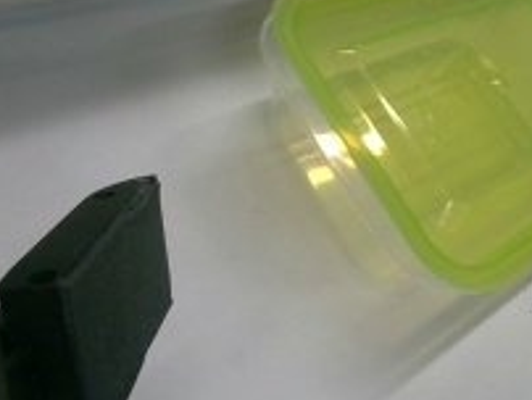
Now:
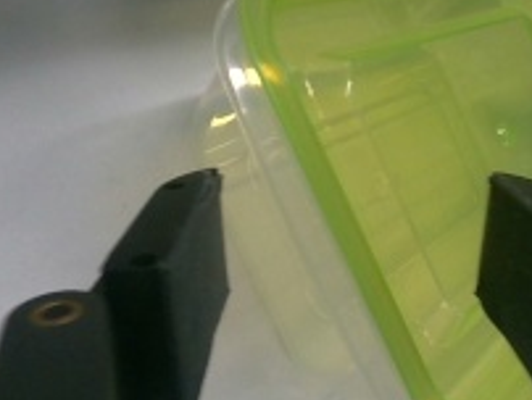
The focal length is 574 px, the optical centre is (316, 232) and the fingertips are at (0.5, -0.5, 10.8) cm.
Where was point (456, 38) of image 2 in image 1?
[468, 21]
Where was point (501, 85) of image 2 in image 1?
[515, 50]
